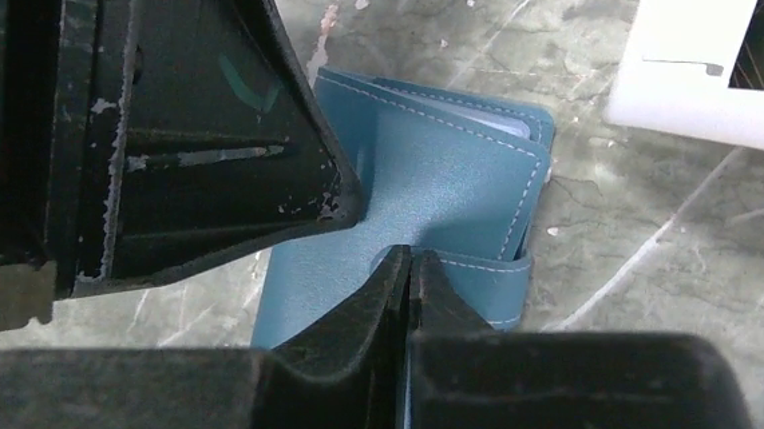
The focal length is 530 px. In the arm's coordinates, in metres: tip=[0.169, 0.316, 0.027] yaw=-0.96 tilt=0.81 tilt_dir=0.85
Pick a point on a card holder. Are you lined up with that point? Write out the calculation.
Card holder: at (452, 175)
Where the gripper would land if lowered vertically: (428, 253)
Gap right in the picture ≈ 0.007 m
Gap up in the picture ≈ 0.023 m
Picture right, in the arm's axes = (cos(yaw), sin(yaw)) = (cos(-0.96), sin(-0.96)) = (0.574, -0.819)
Picture up, in the arm's axes = (-sin(yaw), cos(yaw)) = (0.819, 0.574)
Move = gap right × picture right + gap up × picture up = 0.007 × (0.574, -0.819) + 0.023 × (0.819, 0.574) = (0.023, 0.007) m
Target = tip + move = (0.169, 0.316) + (0.023, 0.007) = (0.192, 0.323) m
Length of the move = √(0.023² + 0.007²) = 0.024 m
Lined up (within 0.02 m)? 0.024 ≥ 0.02, so no
